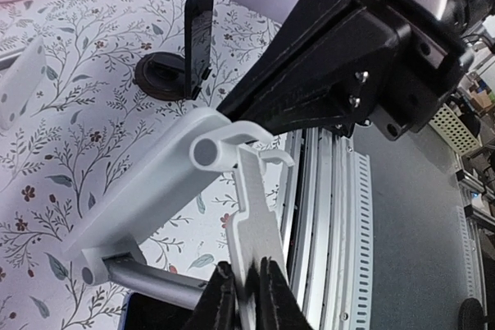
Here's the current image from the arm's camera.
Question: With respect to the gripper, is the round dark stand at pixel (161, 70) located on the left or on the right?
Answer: Left.

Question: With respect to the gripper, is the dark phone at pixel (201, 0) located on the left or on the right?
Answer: Left.

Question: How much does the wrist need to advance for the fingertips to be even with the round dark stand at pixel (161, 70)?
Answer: 31.2 centimetres.

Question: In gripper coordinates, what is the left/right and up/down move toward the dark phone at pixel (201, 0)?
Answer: Left by 5.0 centimetres; up by 9.4 centimetres.

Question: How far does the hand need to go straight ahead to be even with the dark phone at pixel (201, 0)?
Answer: 24.6 centimetres.

